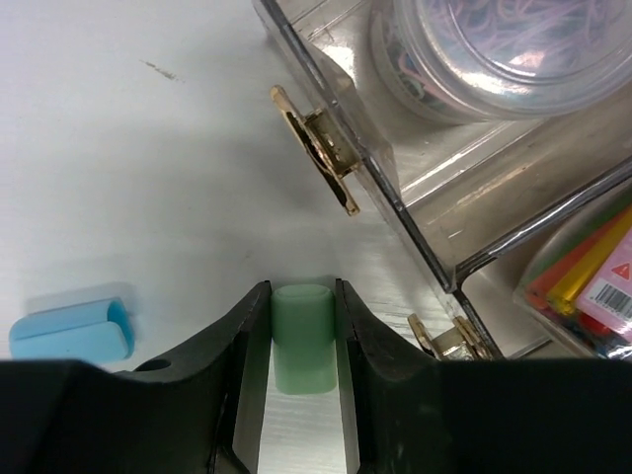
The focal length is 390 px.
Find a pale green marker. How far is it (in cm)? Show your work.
Location: (303, 331)
Endpoints: (302, 284), (305, 393)
Span in the image = √((305 − 302)² + (393 − 284)²) = 109 px
Actual span ≈ 4.2 cm
Distance = focal length × actual span ÷ span in the image = 390 × 4.2 ÷ 109 = 15.0 cm
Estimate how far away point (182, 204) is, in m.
0.14
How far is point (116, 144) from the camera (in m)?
0.13
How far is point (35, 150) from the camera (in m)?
0.13
